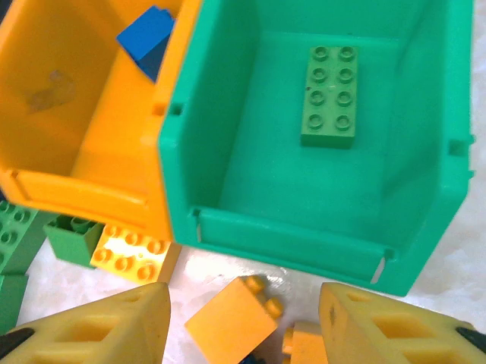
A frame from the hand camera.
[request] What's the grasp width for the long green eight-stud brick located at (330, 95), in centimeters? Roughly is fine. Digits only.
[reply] 3
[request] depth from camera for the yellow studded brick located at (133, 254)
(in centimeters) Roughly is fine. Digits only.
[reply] 18
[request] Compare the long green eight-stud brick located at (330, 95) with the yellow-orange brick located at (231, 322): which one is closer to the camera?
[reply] yellow-orange brick
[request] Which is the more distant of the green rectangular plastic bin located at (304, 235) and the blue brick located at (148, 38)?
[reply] blue brick
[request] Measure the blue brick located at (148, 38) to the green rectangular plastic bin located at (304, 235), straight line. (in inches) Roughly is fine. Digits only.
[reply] 7
